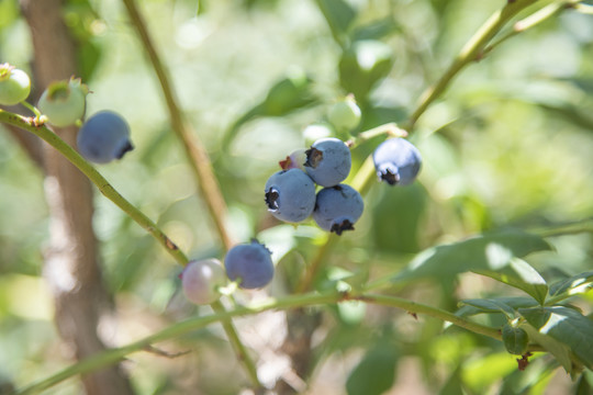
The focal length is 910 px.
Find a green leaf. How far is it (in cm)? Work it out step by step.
Location: (471, 256)
Opposite edges: (393, 278), (543, 239)
Span in the image = √((543 − 393)² + (278 − 239)²) = 155 px
Real span ≈ 4.3 cm
Distance from the camera = focal length × real span ÷ span in the image = 910 × 4.3 ÷ 155 = 25.2 cm
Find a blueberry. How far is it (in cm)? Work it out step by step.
Location: (104, 137)
Opposite edges: (79, 150), (126, 125)
Span in the image = √((126 − 79)² + (150 − 125)²) = 53 px
Real span ≈ 1.5 cm
Distance from the camera = focal length × real span ÷ span in the image = 910 × 1.5 ÷ 53 = 25.8 cm
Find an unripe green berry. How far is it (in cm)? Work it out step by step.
Location: (64, 102)
Opposite edges: (47, 116), (85, 85)
Span in the image = √((85 − 47)² + (116 − 85)²) = 49 px
Real span ≈ 1.3 cm
Distance from the camera = focal length × real span ÷ span in the image = 910 × 1.3 ÷ 49 = 24.1 cm
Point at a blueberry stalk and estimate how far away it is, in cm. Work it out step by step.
Location: (378, 132)
Opposite edges: (347, 142), (405, 131)
Span in the image = √((405 − 347)² + (142 − 131)²) = 59 px
Real span ≈ 1.7 cm
Distance from the camera = focal length × real span ÷ span in the image = 910 × 1.7 ÷ 59 = 26.2 cm
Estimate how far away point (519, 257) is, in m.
0.254
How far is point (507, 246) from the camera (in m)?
0.255
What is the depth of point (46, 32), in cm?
33.5
